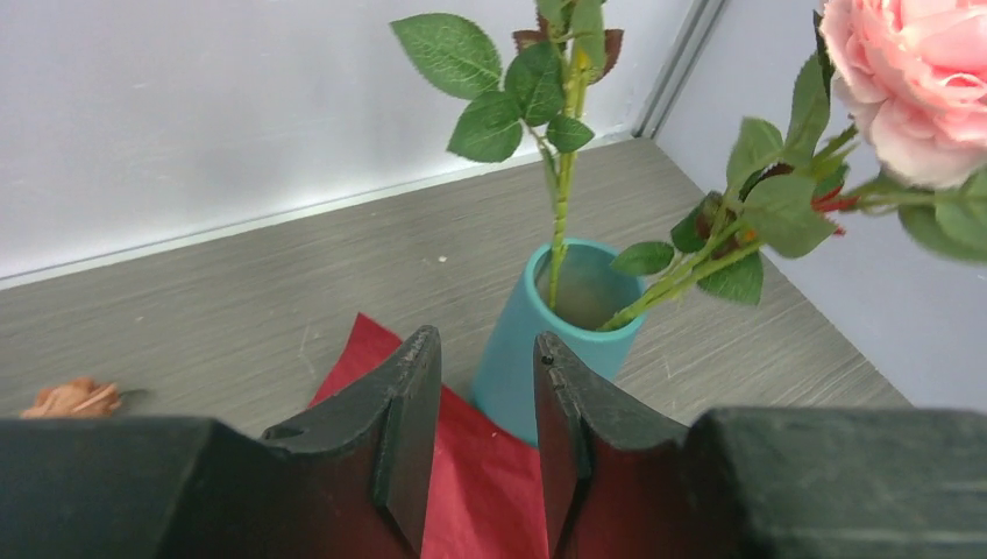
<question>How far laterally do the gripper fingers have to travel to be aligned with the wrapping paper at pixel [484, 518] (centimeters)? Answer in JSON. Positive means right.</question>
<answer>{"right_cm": -0.4}</answer>
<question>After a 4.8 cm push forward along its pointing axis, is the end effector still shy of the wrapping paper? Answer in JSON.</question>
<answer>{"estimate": false}</answer>
